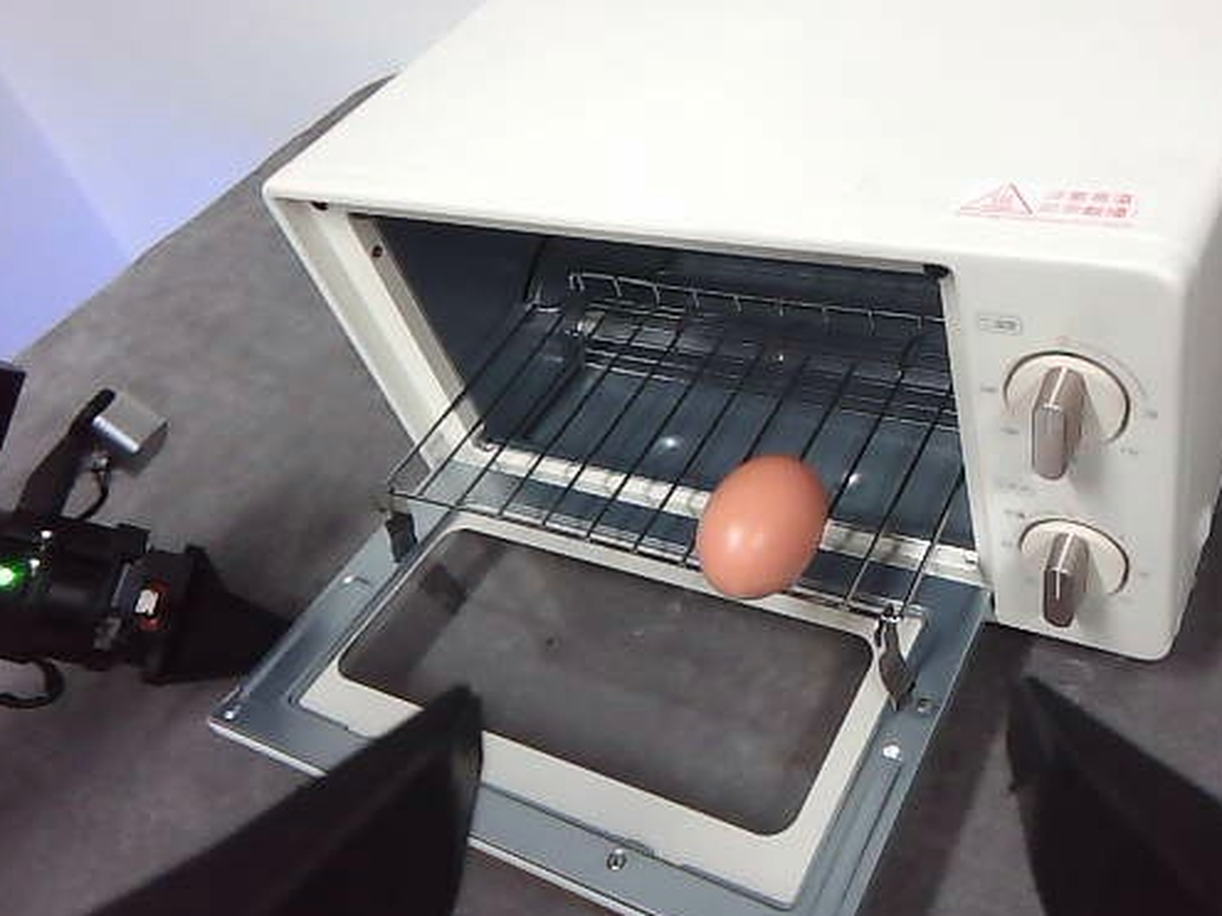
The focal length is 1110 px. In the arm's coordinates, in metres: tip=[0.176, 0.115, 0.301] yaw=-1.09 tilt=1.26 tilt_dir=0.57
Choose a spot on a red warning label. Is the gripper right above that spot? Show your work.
Red warning label: at (1065, 203)
Going straight down, the gripper lands: below the image
Gap right in the image: about 0.075 m
Gap up in the image: about 0.216 m
Image right, in the arm's axes = (cos(yaw), sin(yaw)) = (cos(-1.09), sin(-1.09)) = (0.462, -0.887)
Image up, in the arm's axes = (-sin(yaw), cos(yaw)) = (0.887, 0.462)
Move = gap right * image right + gap up * image up = 0.075 * (0.462, -0.887) + 0.216 * (0.887, 0.462) = (0.226, 0.033) m
Target = tip + move = (0.176, 0.115) + (0.226, 0.033) = (0.402, 0.148) m
Distance to move = sqrt(0.226^2 + 0.033^2) = 0.228 m
Lined up (within 0.02 m)? 0.228 >= 0.02, so no
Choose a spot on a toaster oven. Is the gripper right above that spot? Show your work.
Toaster oven: at (922, 85)
Going straight down, the gripper lands: below the image
Gap right in the image: about 0.046 m
Gap up in the image: about 0.304 m
Image right, in the arm's axes = (cos(yaw), sin(yaw)) = (cos(-1.09), sin(-1.09)) = (0.462, -0.887)
Image up, in the arm's axes = (-sin(yaw), cos(yaw)) = (0.887, 0.462)
Move = gap right * image right + gap up * image up = 0.046 * (0.462, -0.887) + 0.304 * (0.887, 0.462) = (0.291, 0.100) m
Target = tip + move = (0.176, 0.115) + (0.291, 0.100) = (0.467, 0.215) m
Distance to move = sqrt(0.291^2 + 0.100^2) = 0.308 m
Lined up (within 0.02 m)? 0.308 >= 0.02, so no
